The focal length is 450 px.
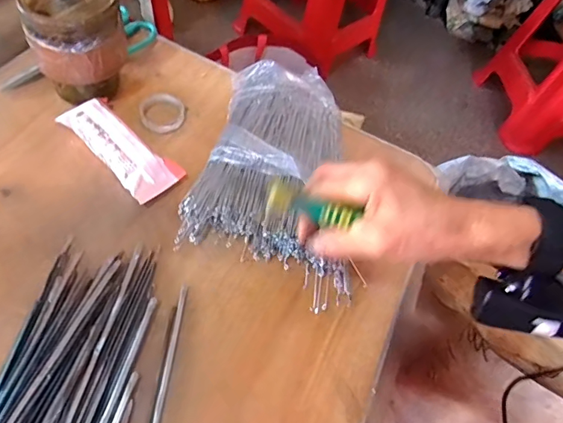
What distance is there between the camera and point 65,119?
1.392ft

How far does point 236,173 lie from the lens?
0.414 m

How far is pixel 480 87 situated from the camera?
1621 mm

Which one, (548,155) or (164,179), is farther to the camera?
(548,155)

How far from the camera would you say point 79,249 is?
1.221 ft

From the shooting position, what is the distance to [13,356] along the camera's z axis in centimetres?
31.0

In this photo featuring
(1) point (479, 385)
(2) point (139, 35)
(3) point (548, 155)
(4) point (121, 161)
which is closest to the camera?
(4) point (121, 161)

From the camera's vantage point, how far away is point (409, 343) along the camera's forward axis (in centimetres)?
63.4

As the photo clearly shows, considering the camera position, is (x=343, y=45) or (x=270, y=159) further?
(x=343, y=45)

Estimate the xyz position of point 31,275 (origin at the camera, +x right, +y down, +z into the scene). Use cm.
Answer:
(-20.2, 5.1, 36.1)

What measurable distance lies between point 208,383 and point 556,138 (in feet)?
5.184

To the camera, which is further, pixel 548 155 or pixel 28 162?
pixel 548 155

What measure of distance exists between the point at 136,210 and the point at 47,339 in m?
0.127

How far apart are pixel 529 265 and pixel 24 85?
486mm

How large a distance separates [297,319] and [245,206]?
10.8 cm

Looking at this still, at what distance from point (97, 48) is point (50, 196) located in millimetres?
139

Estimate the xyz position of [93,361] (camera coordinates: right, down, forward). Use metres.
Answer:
(-0.135, 0.106, 0.324)

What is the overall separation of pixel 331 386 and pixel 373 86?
1314 mm

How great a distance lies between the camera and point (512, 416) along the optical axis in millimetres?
682

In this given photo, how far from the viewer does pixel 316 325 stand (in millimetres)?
374

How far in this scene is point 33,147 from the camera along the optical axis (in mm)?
414

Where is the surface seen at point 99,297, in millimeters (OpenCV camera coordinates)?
(-142, 66, 350)

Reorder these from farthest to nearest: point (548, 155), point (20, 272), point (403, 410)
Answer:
point (548, 155)
point (403, 410)
point (20, 272)
